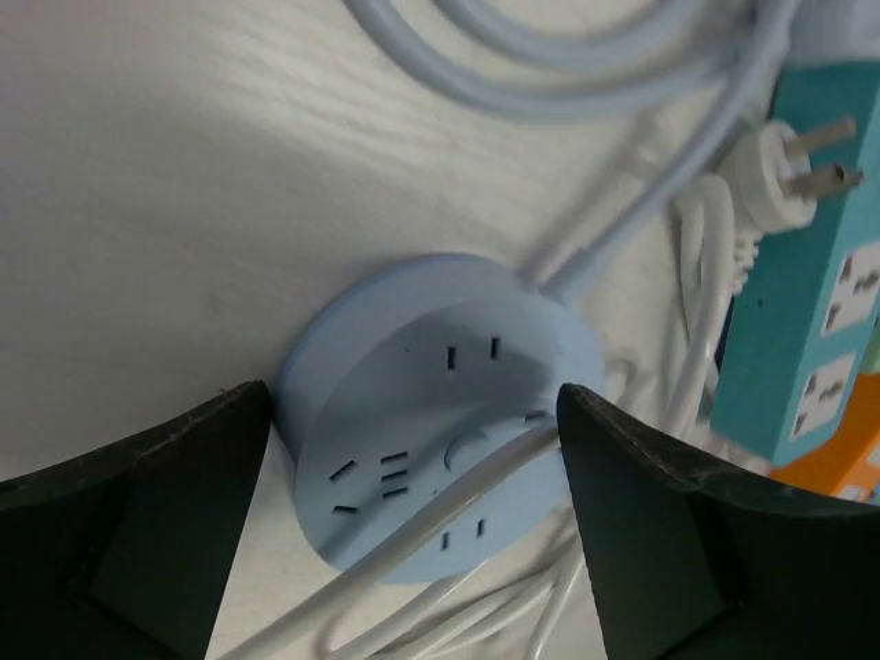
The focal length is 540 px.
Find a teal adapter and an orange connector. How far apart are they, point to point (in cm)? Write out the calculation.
Teal adapter: pixel (805, 308), depth ≈ 19.4 cm
Orange connector: pixel (842, 468), depth ≈ 28.9 cm
Difference in the image plane ≈ 11.9 cm
Depth difference = 28.9 - 19.4 = 9.5 cm
Distance = √(difference in the image plane² + depth difference²) = √(11.9² + 9.5²) = 15.2 cm
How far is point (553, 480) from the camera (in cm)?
17.6
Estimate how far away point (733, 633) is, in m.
0.067
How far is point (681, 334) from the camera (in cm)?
22.0
